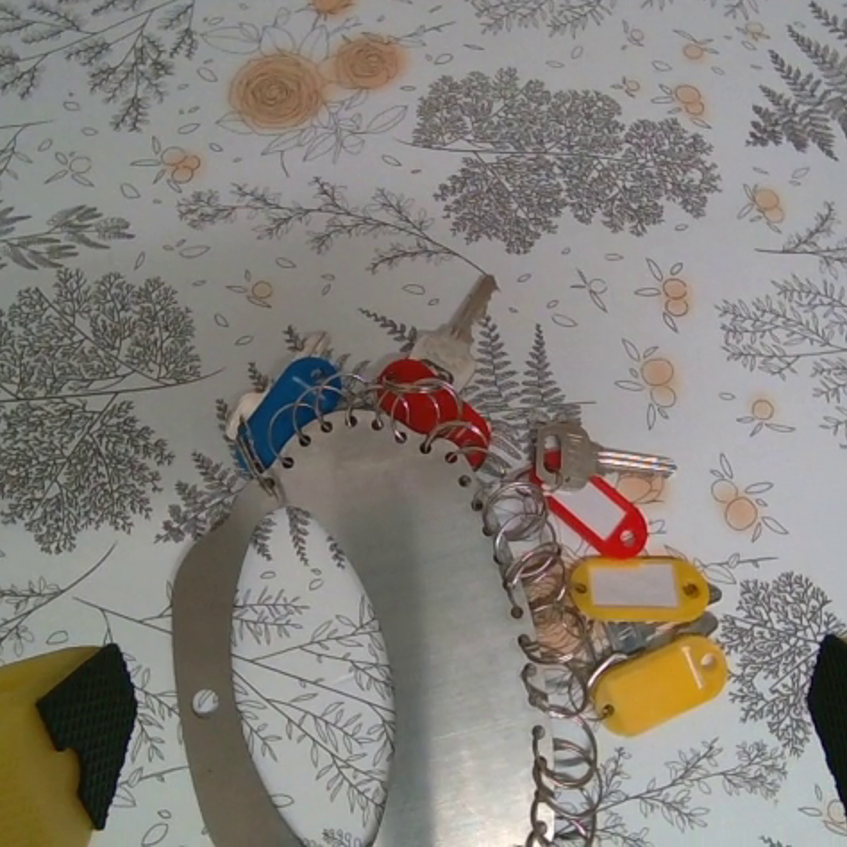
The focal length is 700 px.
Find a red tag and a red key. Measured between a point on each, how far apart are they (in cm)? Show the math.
Red tag: at (595, 508), depth ≈ 25.3 cm
Red key: at (420, 410), depth ≈ 25.0 cm
Gap in the image plane ≈ 7.3 cm
Depth gap = 25.3 - 25.0 = 0.3 cm
Distance = √(gap in the image plane² + depth gap²) = √(7.3² + 0.3²) = 7.3 cm
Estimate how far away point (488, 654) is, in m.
0.24
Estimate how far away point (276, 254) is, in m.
0.28
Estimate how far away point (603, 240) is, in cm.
28.5
